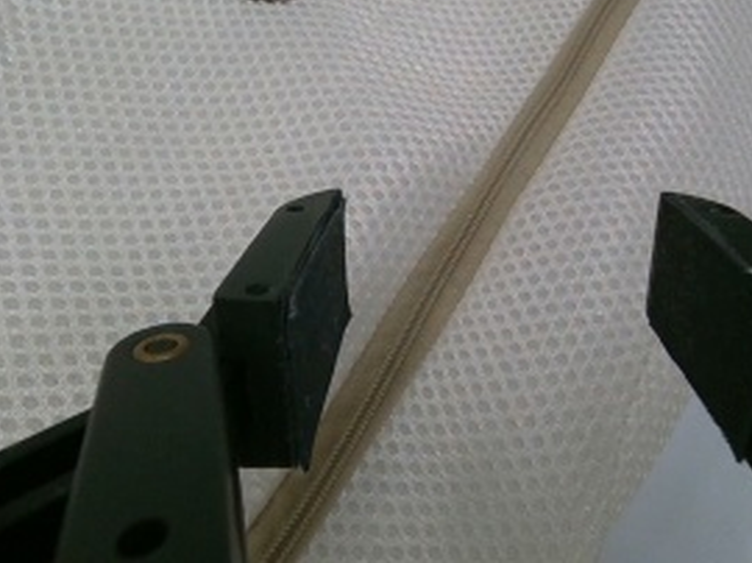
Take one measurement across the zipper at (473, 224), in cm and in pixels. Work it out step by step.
Physical size ≈ 1.3 cm
Edge pixels: (454, 212), (494, 238)
Apparent size = √((494 − 454)² + (238 − 212)²) = 48 px
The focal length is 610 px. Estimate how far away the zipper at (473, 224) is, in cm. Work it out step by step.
Distance = focal length × physical size / apparent size = 610 × 1.3 / 48 = 16.5 cm
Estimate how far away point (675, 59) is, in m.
0.18
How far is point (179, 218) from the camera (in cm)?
14.5
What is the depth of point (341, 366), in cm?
14.1
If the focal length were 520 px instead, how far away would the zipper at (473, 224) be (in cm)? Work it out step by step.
Distance = focal length × physical size / apparent size = 520 × 1.3 / 48 = 14.1 cm
